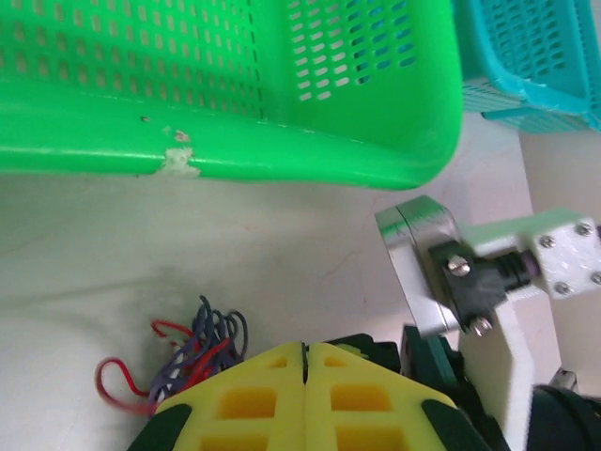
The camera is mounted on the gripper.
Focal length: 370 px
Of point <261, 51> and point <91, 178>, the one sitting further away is point <261, 51>.
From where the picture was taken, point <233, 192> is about 19.5cm away.
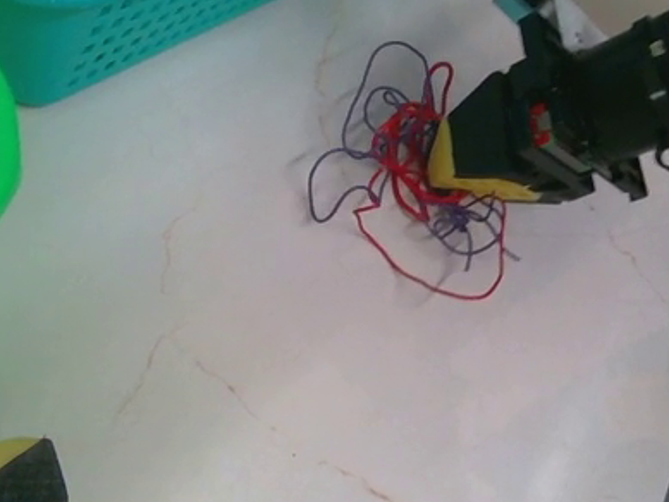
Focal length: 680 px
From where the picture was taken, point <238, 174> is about 34.0cm away.
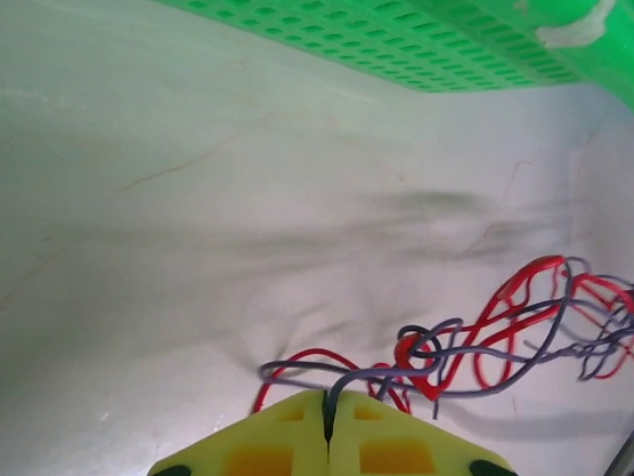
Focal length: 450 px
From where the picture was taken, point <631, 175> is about 47.0cm away.
